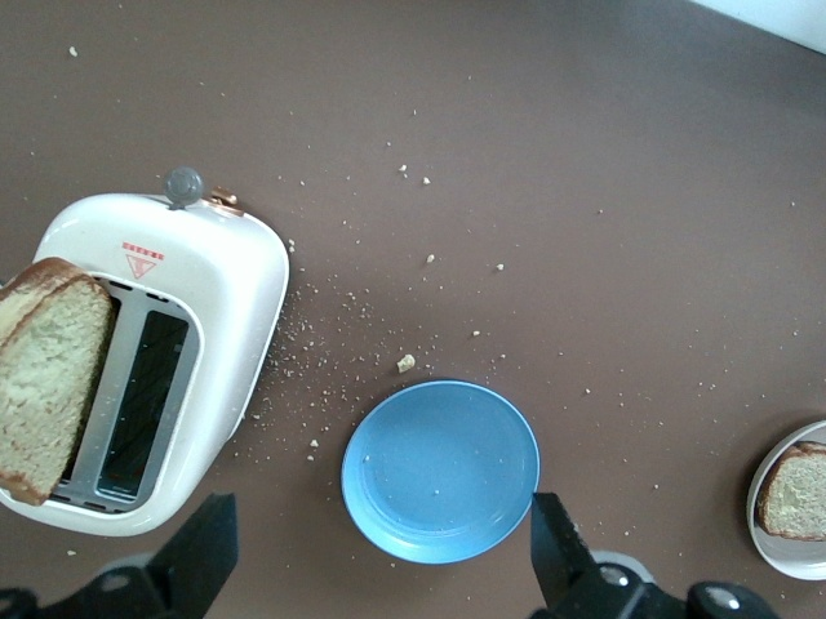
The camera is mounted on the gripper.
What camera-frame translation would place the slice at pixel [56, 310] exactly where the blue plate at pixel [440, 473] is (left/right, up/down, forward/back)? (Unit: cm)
right by 20.5, down by 16.5 and forward by 26.4
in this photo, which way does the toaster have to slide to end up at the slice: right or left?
left
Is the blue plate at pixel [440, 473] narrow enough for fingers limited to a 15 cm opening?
No.
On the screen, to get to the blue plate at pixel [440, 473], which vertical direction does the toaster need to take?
down
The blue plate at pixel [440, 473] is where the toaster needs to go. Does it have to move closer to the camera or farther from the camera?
farther
